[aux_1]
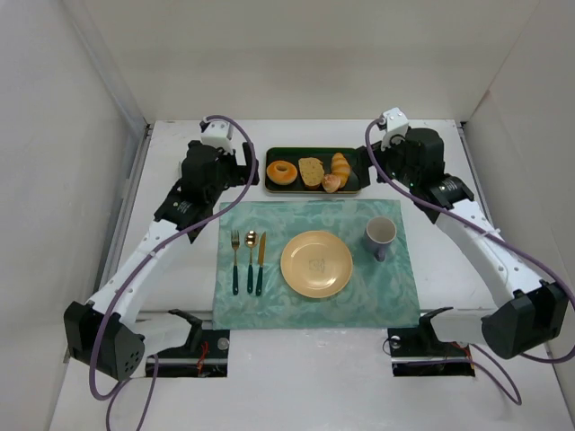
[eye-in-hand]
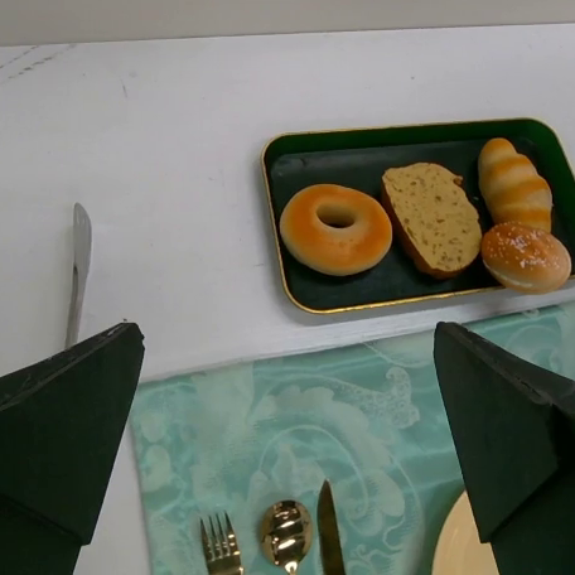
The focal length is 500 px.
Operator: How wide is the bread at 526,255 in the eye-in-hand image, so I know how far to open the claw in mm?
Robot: 73
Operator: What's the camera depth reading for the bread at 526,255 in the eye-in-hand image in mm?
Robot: 399
